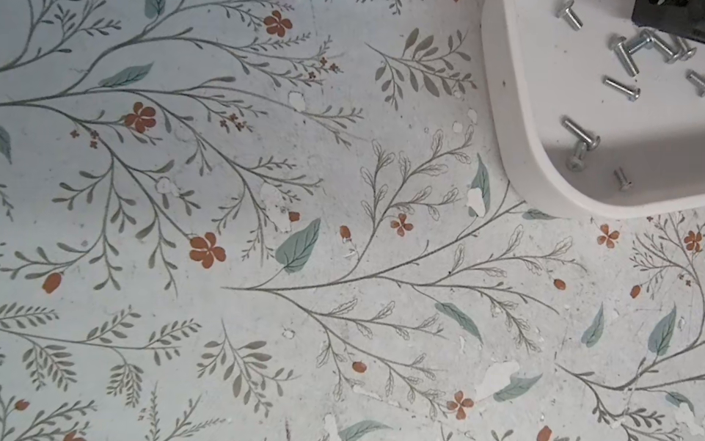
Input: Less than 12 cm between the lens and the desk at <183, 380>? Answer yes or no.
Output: No.
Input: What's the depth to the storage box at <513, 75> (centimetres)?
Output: 24.1 cm.
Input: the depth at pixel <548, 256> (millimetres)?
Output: 288 mm.
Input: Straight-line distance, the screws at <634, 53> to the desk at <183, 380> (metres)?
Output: 0.323 m.
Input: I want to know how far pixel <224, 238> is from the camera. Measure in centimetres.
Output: 28.1 cm.
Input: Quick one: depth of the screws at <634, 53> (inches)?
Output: 12.1 in.
